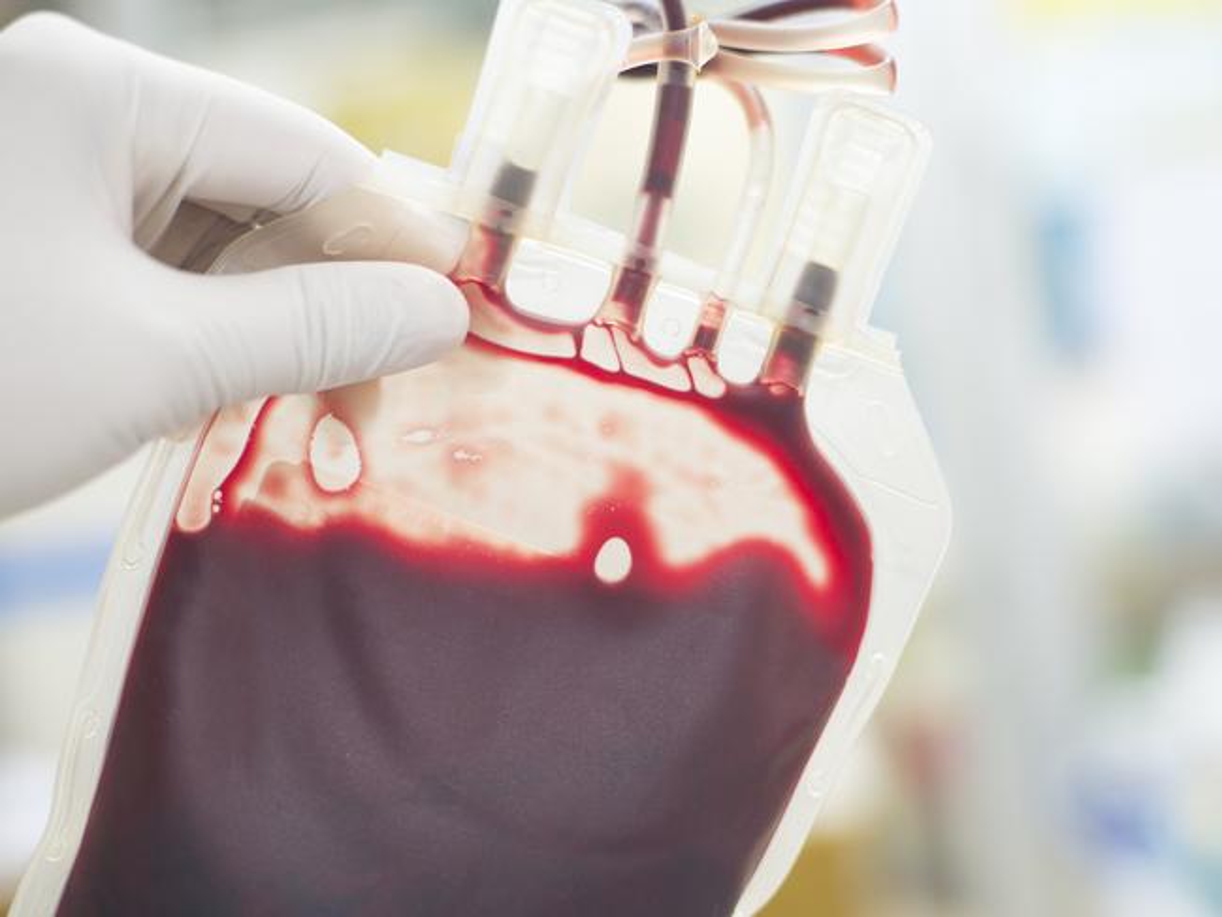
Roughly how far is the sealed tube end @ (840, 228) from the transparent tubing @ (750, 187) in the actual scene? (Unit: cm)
~1.6 cm
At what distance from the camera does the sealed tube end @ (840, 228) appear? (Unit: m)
~0.316 m
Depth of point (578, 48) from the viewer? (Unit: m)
~0.307 m
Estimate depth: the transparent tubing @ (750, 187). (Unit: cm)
~32.1 cm
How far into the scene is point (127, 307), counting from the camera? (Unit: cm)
~30.8 cm
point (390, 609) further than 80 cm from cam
No
